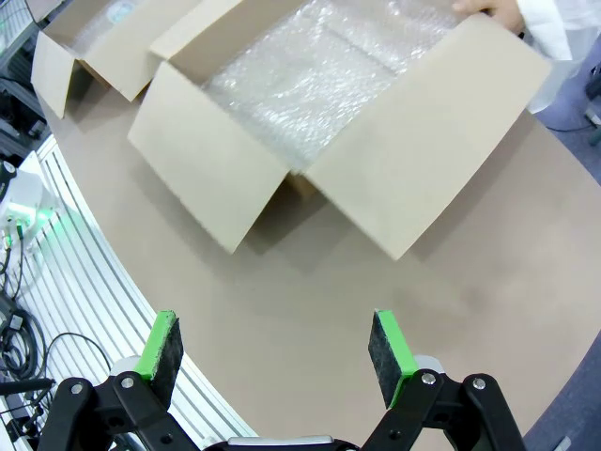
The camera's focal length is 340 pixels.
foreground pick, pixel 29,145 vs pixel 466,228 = pixel 466,228
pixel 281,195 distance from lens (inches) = 16.9
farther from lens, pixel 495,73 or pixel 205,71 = pixel 205,71
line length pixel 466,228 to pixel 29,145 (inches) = 64.9
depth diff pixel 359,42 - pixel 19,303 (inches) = -7.2
